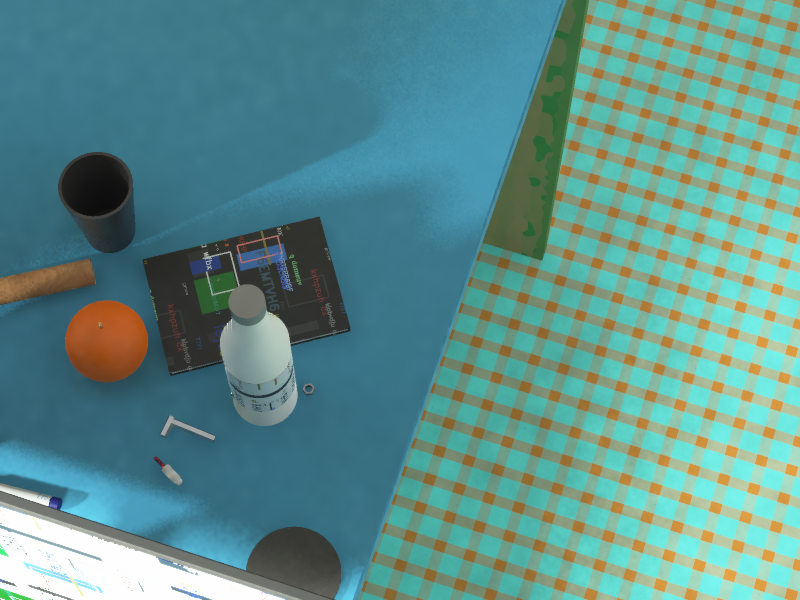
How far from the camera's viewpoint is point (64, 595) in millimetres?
1485

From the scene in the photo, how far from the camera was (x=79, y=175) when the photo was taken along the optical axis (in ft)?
5.897

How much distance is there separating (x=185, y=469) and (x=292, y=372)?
0.468 feet

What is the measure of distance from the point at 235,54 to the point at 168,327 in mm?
300

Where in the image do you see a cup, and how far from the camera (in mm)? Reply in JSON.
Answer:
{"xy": [98, 196], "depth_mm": 1842}

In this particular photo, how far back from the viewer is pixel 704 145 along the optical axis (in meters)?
2.853

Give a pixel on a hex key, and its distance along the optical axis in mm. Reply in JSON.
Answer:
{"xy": [185, 428], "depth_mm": 1778}

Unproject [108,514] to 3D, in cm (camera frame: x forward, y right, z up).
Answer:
(175.5, -26.3, -19.4)

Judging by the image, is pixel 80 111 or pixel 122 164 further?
pixel 80 111

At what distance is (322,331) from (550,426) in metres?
0.932

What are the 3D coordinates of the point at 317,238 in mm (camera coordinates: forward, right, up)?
(1848, -79, 59)

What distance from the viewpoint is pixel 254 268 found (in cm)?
183.6

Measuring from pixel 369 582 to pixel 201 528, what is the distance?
88.4cm

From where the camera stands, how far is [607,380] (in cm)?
271.5

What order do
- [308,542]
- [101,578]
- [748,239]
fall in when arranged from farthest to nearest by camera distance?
[748,239] > [308,542] > [101,578]

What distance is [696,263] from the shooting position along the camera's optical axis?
9.127 feet

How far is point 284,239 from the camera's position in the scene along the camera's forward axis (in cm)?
184.7

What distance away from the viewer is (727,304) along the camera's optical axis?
275.8cm

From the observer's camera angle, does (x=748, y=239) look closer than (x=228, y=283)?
No
